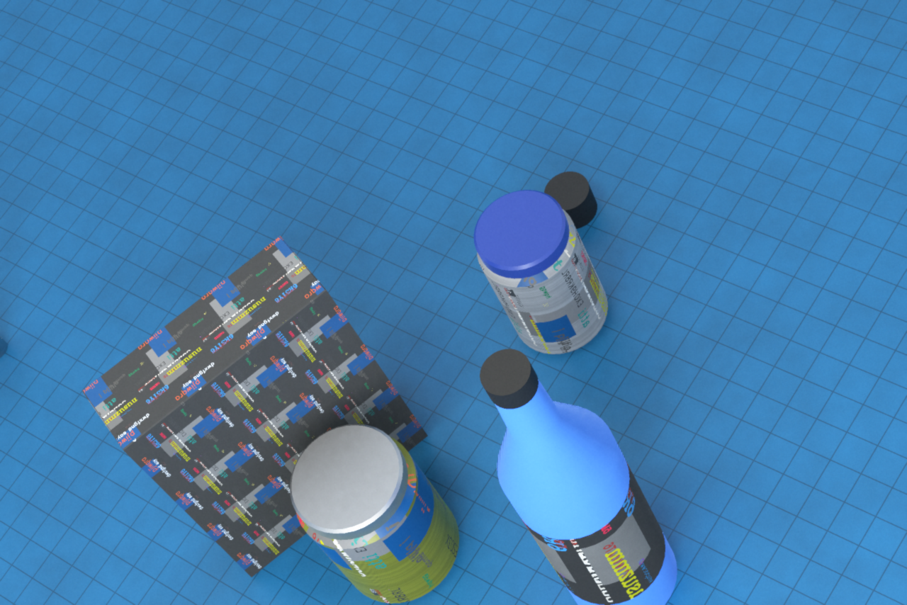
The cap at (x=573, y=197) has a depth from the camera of 4.8 ft.
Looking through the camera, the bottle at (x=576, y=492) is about 3.7 ft away.
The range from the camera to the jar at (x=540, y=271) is 4.3 ft.
